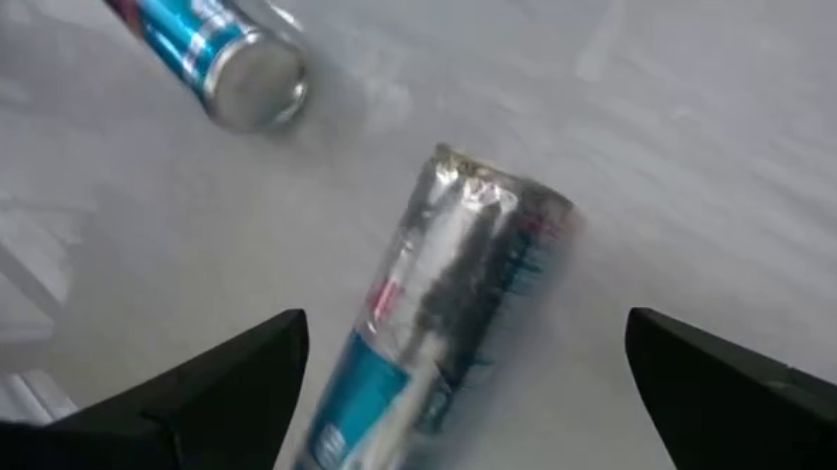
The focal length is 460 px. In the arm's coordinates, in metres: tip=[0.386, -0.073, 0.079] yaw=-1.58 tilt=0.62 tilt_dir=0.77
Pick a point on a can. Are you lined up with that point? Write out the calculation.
Can: pixel (480, 238)
Where the gripper would land if lowered vertically: (545, 314)
Offset right in the image ≈ -0.009 m
Offset up in the image ≈ 0.025 m
Image right, in the arm's axes = (cos(yaw), sin(yaw)) = (cos(-1.58), sin(-1.58)) = (-0.009, -1.000)
Image up, in the arm's axes = (-sin(yaw), cos(yaw)) = (1.000, -0.009)
Move = offset right × image right + offset up × image up = -0.009 × (-0.009, -1.000) + 0.025 × (1.000, -0.009) = (0.025, 0.009) m
New position = tip + move = (0.386, -0.073) + (0.025, 0.009) = (0.411, -0.064) m
Length of the move = √(0.025² + 0.009²) = 0.027 m
Lined up (within 0.02 m)? 0.027 ≥ 0.02, so no
